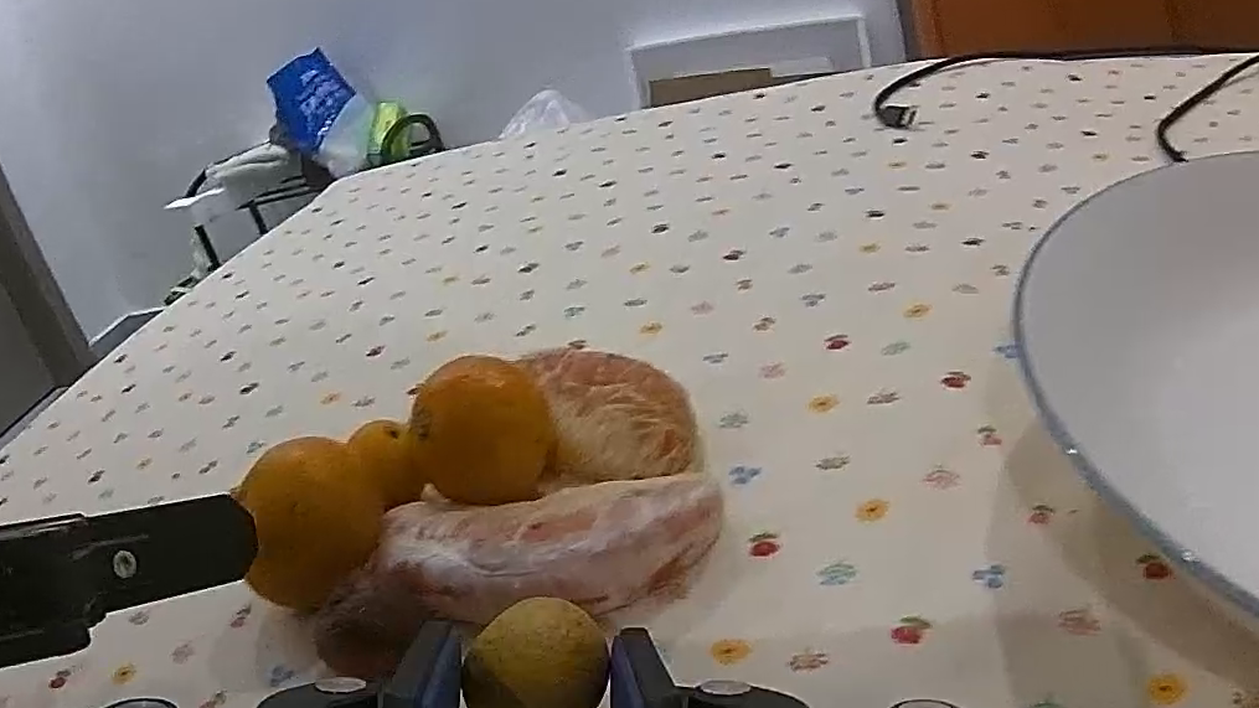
Which direction, right or left in the image, do you nudge the small yellow-green round fruit at x=531, y=682 to move it nearer the orange at x=311, y=497?
=> left
If the image were flipped only top to bottom, which side of the small yellow-green round fruit at x=531, y=682 would the orange at x=311, y=497 be on, left or right?
=> left
Sorting the small yellow-green round fruit at x=531, y=682 and the orange at x=311, y=497 by pixel row counted from the top, smallest first, which ends up first in the list: the orange at x=311, y=497 or the small yellow-green round fruit at x=531, y=682?
=> the orange
Which way should the white plate at x=1193, y=314 slide to reach the nearer side edge of the photo, right or left?
=> right
